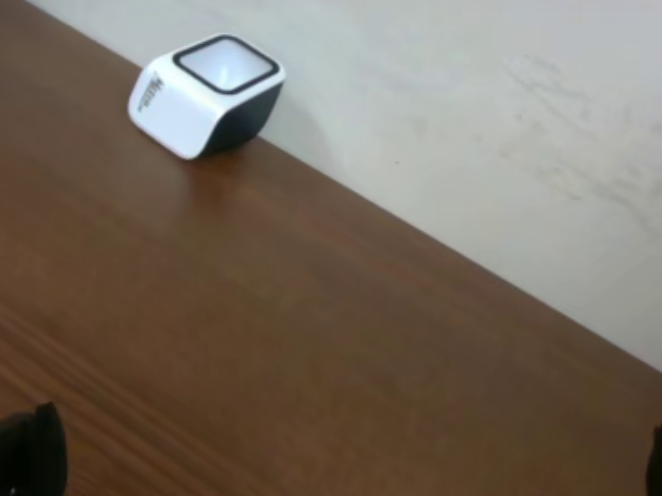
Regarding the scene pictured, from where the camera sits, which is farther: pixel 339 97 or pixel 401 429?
pixel 339 97

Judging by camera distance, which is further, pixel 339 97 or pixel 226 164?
pixel 339 97

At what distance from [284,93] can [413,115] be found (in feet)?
0.463

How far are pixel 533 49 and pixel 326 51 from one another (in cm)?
20.3

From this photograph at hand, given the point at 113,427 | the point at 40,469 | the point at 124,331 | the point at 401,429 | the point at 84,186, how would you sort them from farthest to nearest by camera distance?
the point at 84,186
the point at 401,429
the point at 124,331
the point at 113,427
the point at 40,469

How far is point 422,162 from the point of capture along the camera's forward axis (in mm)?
613

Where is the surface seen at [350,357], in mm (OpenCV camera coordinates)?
(13, 75, 408)

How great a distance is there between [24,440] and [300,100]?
22.42 inches

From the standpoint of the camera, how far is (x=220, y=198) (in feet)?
1.659

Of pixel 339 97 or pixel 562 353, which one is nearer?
pixel 562 353

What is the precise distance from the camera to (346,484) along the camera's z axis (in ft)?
1.046

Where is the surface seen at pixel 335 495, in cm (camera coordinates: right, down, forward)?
(0.3, 12.8, 30.8)

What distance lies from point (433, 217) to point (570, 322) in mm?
182

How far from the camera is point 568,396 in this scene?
496mm

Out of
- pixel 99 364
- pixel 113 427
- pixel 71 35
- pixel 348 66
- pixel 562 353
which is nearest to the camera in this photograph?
pixel 113 427

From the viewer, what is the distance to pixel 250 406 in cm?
33.3

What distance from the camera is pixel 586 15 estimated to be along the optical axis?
1.696ft

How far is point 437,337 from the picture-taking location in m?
0.482

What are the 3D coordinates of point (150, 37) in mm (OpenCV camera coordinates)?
(-201, -235, 652)

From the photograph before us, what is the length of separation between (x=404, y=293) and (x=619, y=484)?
21.6 cm

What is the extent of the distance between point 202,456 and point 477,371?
0.815 ft

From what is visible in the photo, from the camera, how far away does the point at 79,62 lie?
0.600m

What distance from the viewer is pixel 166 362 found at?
333mm
